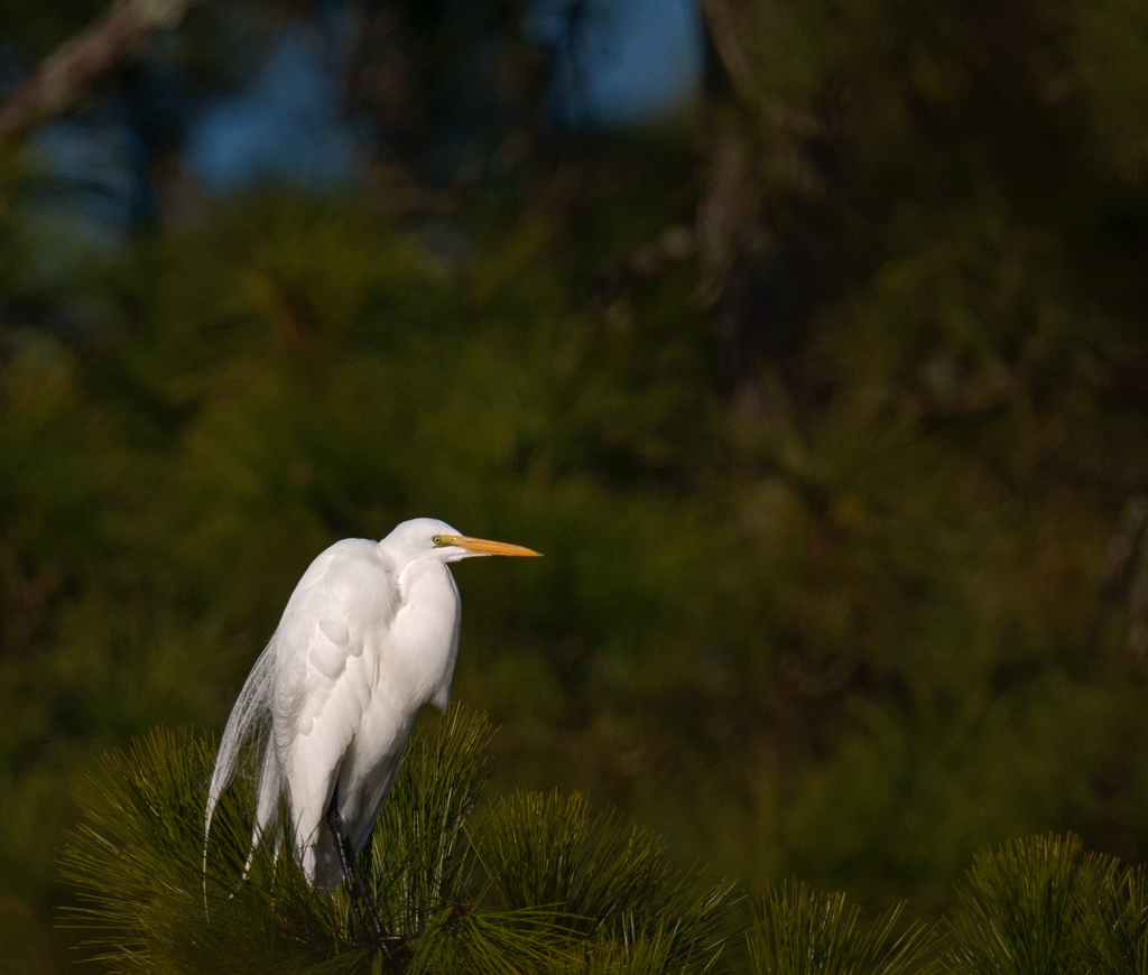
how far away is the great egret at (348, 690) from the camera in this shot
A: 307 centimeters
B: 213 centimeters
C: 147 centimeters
B
